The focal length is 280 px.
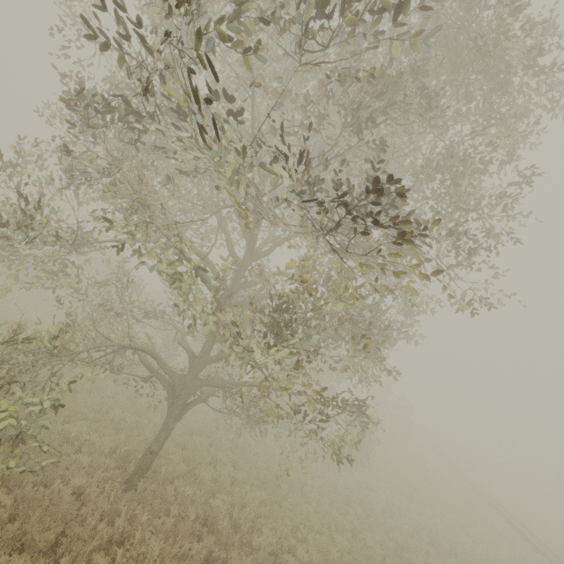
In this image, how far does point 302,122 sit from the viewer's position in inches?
219

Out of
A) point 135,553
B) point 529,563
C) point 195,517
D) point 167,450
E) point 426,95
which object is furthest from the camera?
point 529,563

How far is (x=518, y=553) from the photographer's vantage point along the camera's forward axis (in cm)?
1617

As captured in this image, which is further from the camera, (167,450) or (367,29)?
(167,450)

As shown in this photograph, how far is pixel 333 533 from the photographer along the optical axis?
10.5 meters

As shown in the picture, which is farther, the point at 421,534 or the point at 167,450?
the point at 421,534

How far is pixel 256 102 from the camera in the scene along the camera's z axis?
9000 millimetres

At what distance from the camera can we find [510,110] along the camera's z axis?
7086mm

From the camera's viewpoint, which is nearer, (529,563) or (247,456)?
(247,456)

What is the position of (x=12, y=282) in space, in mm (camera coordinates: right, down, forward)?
(-6045, 10, 6332)

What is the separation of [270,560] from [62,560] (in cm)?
547

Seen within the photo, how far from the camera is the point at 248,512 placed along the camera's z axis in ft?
29.0

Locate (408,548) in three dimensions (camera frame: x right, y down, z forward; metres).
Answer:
(5.31, 11.19, 11.84)

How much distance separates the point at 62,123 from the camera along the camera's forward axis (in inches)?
326

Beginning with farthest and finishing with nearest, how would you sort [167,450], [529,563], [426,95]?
[529,563], [167,450], [426,95]

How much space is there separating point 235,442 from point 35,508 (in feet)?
30.8

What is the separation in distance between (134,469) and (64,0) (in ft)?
39.2

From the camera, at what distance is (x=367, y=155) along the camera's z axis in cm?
896

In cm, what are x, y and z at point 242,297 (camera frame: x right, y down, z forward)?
(-173, 68, 1244)

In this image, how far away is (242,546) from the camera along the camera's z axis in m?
7.31

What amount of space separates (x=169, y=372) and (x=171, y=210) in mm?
4834
